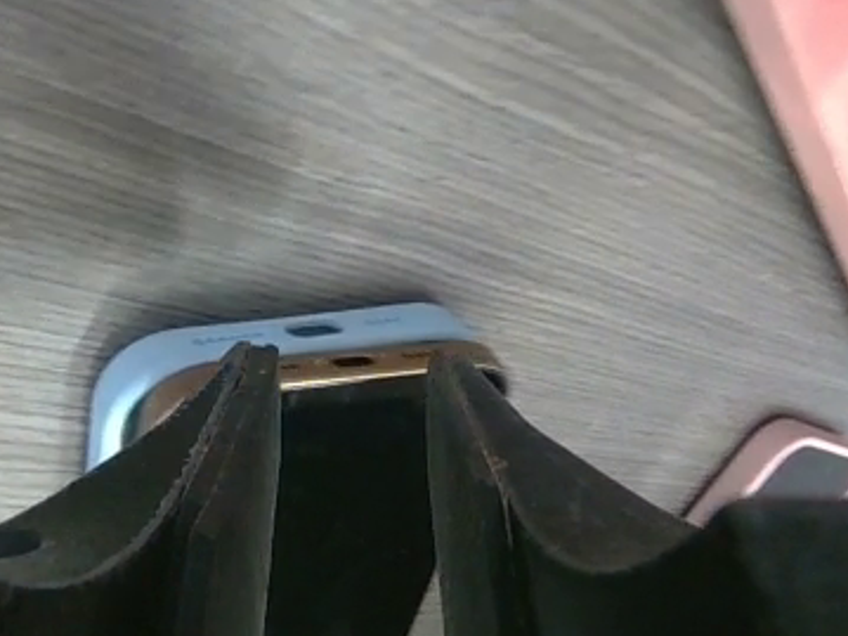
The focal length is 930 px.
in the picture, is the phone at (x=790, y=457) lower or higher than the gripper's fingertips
In the picture, the phone at (x=790, y=457) appears lower than the gripper's fingertips.
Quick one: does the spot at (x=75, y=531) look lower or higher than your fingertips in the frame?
The spot at (x=75, y=531) is lower in the frame.
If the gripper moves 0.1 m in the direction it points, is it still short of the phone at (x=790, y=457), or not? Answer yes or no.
No
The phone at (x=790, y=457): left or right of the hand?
It's right for the phone at (x=790, y=457).
